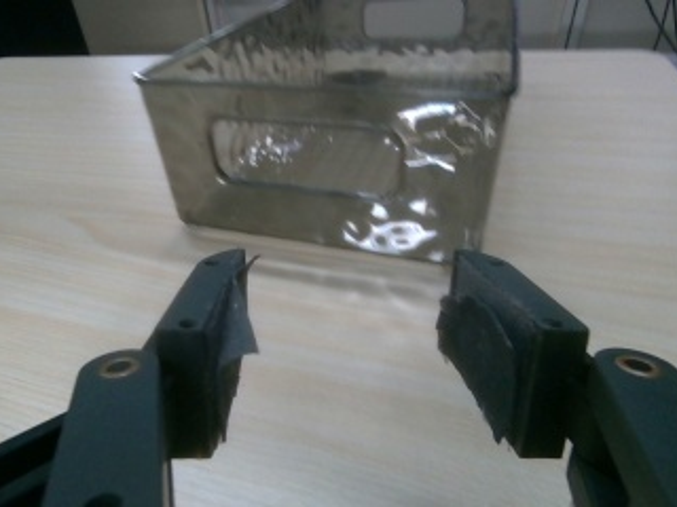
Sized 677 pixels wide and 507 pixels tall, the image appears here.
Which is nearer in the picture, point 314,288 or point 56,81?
point 314,288

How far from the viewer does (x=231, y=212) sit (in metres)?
0.239

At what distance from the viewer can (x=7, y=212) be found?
0.888 feet

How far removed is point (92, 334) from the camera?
187 mm

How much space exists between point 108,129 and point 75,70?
224 mm

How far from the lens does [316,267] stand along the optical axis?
21.4 cm

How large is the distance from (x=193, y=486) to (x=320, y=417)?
0.045 meters

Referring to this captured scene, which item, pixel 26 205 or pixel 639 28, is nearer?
pixel 26 205

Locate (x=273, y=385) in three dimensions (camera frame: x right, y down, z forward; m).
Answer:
(-0.023, 0.047, 0.164)

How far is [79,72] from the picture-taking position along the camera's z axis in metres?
0.508

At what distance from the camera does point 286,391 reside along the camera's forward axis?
0.161 metres

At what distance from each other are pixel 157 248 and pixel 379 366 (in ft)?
0.438

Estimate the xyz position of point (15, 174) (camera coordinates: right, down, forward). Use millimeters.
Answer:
(-231, -57, 312)

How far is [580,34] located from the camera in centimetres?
136.7

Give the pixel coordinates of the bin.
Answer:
(345, 148)

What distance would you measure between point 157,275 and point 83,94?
13.01 inches

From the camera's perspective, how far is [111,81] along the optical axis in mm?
468

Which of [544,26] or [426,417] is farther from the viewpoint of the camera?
[544,26]
